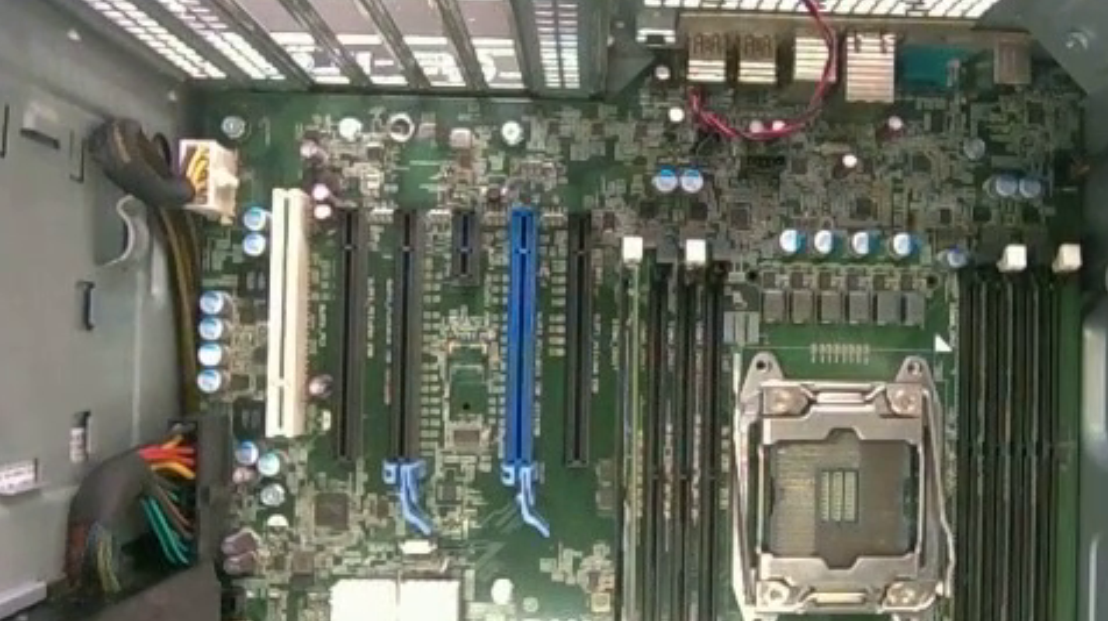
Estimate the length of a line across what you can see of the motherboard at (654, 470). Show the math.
Physical size: about 30.3 cm
Edges: (235, 477), (1073, 464)
Size in pixels = sqrt((1073 - 235)^2 + (477 - 464)^2) = 838 px
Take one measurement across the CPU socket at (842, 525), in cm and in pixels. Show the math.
Physical size: about 8.3 cm
Edges: (842, 382), (842, 612)
Size in pixels = 612 - 382 = 230 px
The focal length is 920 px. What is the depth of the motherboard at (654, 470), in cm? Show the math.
Distance = focal length * physical size / size in pixels = 920 * 30.3 / 838 = 33.3 cm
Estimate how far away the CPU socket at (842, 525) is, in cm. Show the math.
Distance = focal length * physical size / size in pixels = 920 * 8.3 / 230 = 33.2 cm
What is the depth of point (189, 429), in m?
0.304
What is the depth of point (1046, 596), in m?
0.336
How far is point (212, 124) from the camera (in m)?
0.331
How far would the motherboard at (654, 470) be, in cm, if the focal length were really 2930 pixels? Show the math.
Distance = focal length * physical size / size in pixels = 2930 * 30.3 / 838 = 105.9 cm
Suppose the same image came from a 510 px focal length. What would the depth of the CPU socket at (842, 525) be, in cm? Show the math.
Distance = focal length * physical size / size in pixels = 510 * 8.3 / 230 = 18.4 cm
